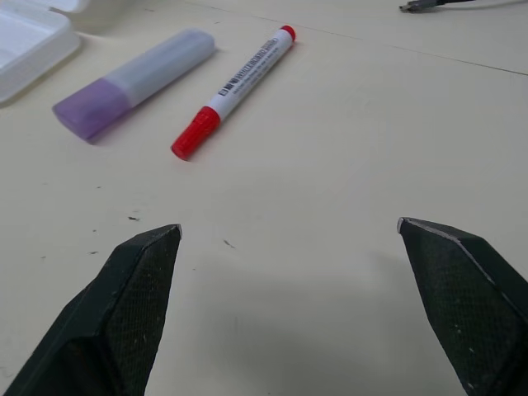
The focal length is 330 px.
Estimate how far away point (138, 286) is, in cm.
7.0
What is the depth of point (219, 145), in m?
0.19
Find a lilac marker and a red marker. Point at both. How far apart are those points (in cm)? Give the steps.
Lilac marker: pixel (94, 107), depth ≈ 18.5 cm
Red marker: pixel (208, 120), depth ≈ 18.6 cm
Difference in the image plane ≈ 6.6 cm
Depth difference = 18.6 − 18.5 = 0.1 cm
Total distance = √(difference in the image plane² + depth difference²) = √(6.6² + 0.1²) = 6.6 cm
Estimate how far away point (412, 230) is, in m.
0.10
